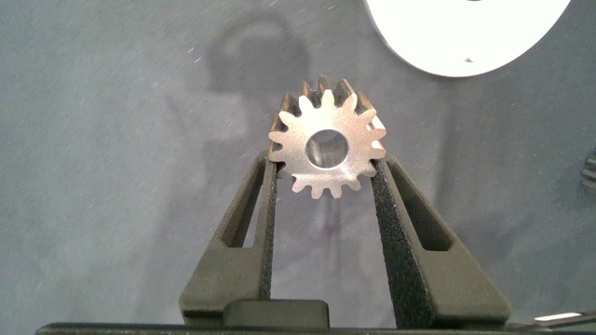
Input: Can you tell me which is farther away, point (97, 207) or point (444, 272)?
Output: point (97, 207)
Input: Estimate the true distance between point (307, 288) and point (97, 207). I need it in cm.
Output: 17.5 cm
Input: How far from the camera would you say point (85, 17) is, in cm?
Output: 17.1 cm
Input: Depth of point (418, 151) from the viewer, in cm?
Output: 22.7 cm
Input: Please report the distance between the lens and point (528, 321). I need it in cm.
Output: 30.8 cm
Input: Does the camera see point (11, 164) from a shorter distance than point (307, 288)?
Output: yes
